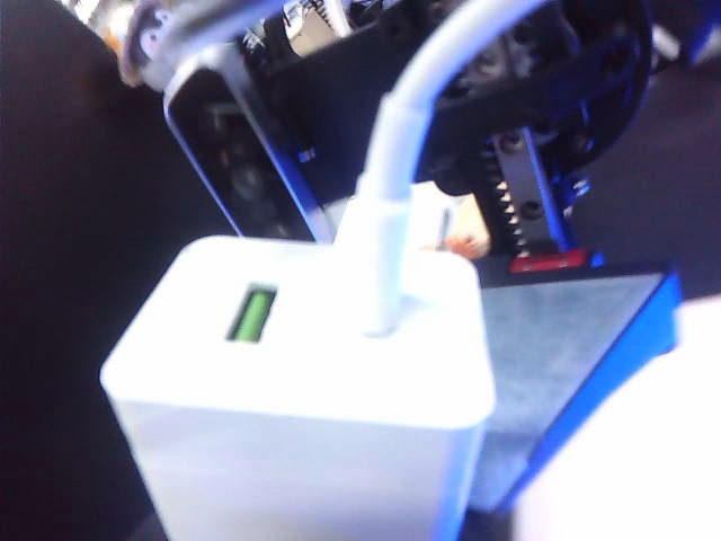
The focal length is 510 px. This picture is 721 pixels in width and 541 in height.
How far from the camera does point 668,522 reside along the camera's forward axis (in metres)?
0.329

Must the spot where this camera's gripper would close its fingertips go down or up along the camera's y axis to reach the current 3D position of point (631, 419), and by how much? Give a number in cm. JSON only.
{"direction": "down", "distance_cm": 7.3}

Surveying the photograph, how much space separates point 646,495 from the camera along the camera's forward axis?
0.349 m

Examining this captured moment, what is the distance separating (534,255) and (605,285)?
2.9 cm

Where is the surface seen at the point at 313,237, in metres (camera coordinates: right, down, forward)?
(-0.019, -0.012, 0.173)

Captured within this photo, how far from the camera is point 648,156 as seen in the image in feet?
1.765

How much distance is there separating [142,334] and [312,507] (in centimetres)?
3.1

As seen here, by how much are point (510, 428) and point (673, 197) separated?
1.553 feet

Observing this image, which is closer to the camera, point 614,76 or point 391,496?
point 391,496

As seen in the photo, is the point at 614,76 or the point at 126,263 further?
the point at 126,263

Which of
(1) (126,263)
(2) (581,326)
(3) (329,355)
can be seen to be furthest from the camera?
(1) (126,263)

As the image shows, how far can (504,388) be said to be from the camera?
10.9 centimetres

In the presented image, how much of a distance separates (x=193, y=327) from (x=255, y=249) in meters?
0.017

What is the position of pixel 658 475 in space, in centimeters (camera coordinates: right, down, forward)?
(19.7, 13.9, 35.1)

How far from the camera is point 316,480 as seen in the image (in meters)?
0.063

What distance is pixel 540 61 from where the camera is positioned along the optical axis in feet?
0.386

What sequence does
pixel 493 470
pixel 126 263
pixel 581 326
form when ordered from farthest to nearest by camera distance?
1. pixel 126 263
2. pixel 581 326
3. pixel 493 470

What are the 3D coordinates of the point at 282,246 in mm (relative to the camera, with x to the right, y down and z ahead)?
(-13, -4, 77)

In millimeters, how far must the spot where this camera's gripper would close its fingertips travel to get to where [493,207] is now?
93

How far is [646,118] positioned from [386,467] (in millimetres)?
630

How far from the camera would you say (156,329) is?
0.064 meters

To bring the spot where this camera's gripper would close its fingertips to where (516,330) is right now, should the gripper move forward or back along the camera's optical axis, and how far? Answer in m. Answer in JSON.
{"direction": "forward", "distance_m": 0.028}

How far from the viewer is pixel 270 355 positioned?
6.0 centimetres

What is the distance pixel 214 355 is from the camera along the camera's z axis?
0.060m

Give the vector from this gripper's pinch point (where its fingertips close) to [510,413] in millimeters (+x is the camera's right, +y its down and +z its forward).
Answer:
(38, -10, 8)

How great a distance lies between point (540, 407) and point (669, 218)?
44.7 cm
